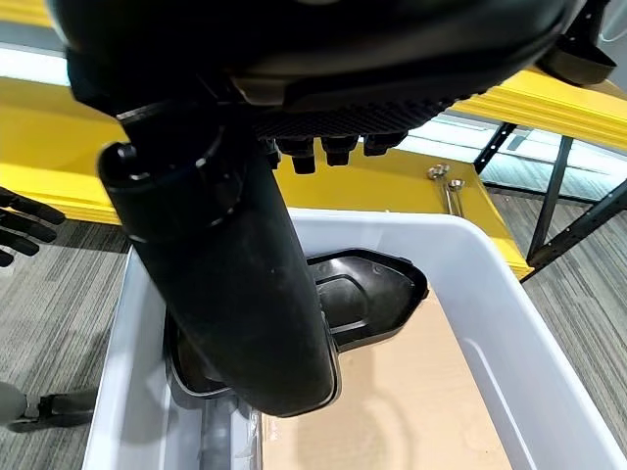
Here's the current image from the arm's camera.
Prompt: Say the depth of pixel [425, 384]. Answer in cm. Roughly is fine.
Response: 33 cm

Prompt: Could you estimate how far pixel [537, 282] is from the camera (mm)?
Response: 1022 mm

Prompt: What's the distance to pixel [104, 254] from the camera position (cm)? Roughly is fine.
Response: 80 cm

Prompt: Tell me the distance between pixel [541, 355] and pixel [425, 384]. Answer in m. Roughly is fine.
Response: 0.12 m

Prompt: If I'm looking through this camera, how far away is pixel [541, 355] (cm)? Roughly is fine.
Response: 28 cm

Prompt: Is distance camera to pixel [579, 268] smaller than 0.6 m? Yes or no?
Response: no

